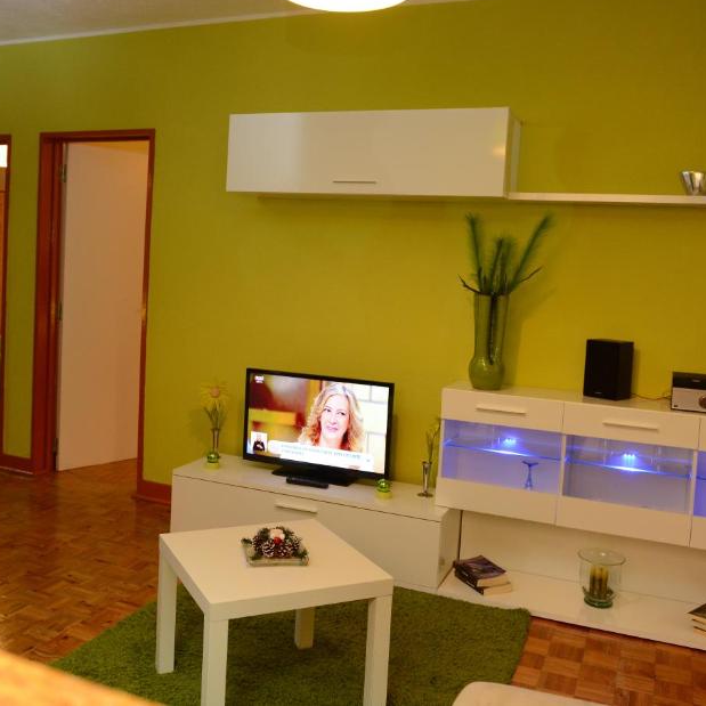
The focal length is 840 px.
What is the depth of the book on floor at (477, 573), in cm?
369.1
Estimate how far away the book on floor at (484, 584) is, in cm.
362.3
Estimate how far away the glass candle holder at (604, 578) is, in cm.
355.0
